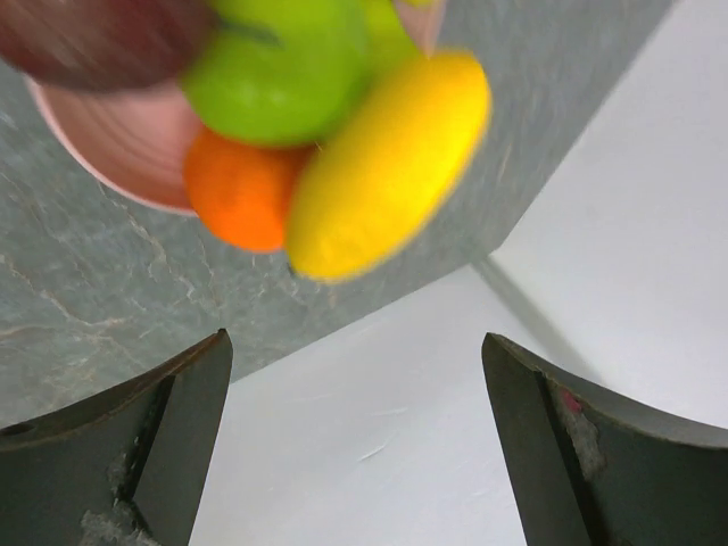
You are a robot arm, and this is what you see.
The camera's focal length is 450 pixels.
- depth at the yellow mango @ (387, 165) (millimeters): 175
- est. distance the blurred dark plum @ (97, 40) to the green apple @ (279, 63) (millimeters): 57
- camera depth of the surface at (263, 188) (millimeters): 210
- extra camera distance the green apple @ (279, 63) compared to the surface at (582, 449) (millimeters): 70
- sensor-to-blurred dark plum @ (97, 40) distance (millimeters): 113
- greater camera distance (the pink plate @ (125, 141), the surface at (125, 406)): pink plate @ (125, 141)
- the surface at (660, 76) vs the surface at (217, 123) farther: surface at (660, 76)
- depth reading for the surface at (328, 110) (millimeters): 173
